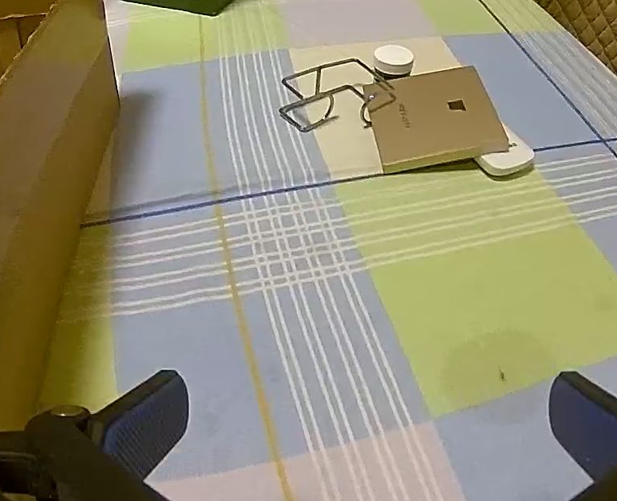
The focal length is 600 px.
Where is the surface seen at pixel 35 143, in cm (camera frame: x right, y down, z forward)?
(-14.0, -5.3, 27.9)

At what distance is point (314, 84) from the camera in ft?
1.522

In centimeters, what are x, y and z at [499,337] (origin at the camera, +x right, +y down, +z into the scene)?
(10.1, 4.7, 30.5)

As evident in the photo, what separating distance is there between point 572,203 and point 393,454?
22.0cm

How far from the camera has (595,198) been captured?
0.380 meters

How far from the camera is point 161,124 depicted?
0.428 metres

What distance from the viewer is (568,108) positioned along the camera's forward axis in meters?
0.453

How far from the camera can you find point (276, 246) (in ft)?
1.150

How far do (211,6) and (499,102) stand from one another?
11.28 inches

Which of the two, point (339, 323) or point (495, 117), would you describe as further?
point (495, 117)

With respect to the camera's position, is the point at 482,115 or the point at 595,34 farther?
the point at 595,34

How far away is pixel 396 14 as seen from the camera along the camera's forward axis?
1.810ft

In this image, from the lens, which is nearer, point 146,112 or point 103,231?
point 103,231

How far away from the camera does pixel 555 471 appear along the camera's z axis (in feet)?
0.823

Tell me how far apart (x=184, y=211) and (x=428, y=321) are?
6.47 inches

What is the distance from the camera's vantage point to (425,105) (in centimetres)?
41.1

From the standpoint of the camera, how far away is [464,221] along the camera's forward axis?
1.196ft

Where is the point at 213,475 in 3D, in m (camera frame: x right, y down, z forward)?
(-0.045, 0.102, 0.256)

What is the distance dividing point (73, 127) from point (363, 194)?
0.616ft

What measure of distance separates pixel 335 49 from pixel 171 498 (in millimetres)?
394

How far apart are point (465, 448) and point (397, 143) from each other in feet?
0.702

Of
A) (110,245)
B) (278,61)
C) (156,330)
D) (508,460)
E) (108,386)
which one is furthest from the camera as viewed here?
(278,61)

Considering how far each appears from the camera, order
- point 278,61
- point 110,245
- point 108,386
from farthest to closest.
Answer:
point 278,61, point 110,245, point 108,386
